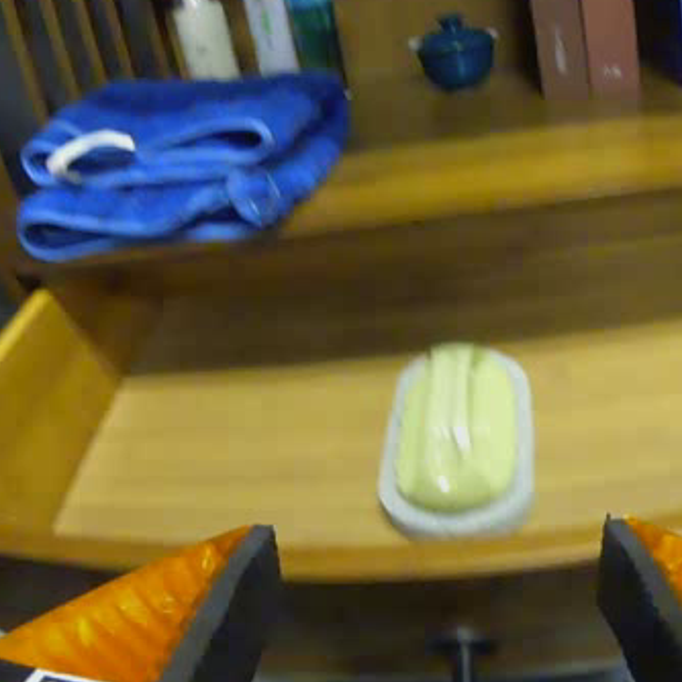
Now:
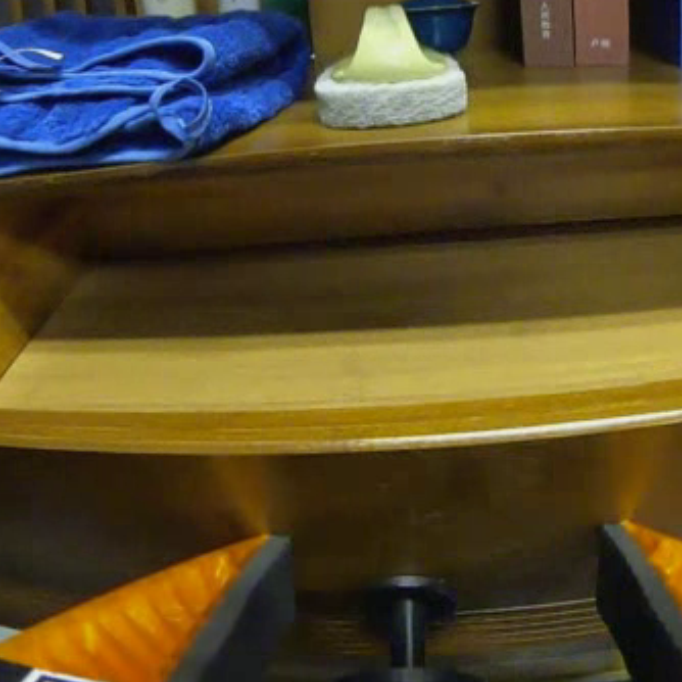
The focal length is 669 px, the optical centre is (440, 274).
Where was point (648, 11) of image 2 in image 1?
[654, 32]
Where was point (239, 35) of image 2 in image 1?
[288, 110]
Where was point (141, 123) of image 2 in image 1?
[219, 207]
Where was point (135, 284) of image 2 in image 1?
[215, 319]
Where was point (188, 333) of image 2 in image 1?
[271, 365]
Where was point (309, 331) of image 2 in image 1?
[376, 358]
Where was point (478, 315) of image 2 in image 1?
[520, 335]
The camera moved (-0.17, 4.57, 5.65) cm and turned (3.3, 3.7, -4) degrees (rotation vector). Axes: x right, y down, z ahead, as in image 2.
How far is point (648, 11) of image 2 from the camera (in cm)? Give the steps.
Match in image 1: (654, 32)
Lens distortion: too large to triangulate
Estimated depth ≈ 46.9 cm
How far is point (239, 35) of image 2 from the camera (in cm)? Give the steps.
Match in image 1: (288, 110)
Lens distortion: too large to triangulate
Estimated depth ≈ 30.8 cm
